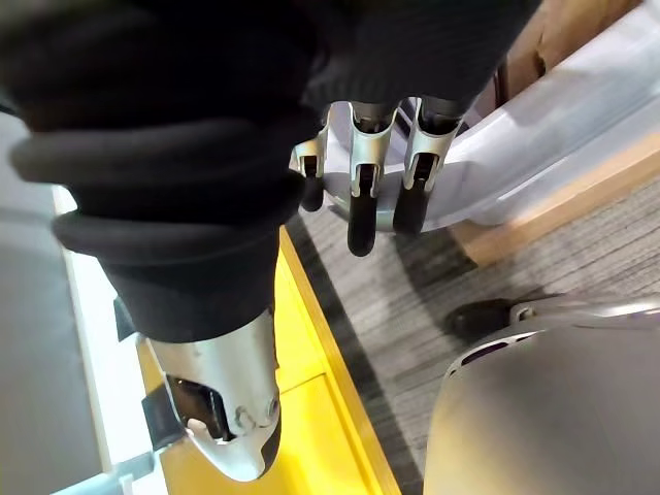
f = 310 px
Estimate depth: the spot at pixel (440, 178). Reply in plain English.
129 mm, roughly.
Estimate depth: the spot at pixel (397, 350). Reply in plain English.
636 mm, roughly.
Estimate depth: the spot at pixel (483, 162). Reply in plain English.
125 mm, roughly.
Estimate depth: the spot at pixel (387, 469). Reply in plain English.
474 mm, roughly.
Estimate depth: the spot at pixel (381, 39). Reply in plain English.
52 mm, roughly.
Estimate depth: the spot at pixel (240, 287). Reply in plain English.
62 mm, roughly.
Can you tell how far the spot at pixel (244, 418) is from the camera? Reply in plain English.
It's 77 mm away.
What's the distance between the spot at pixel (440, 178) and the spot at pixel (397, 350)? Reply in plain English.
About 563 mm apart.
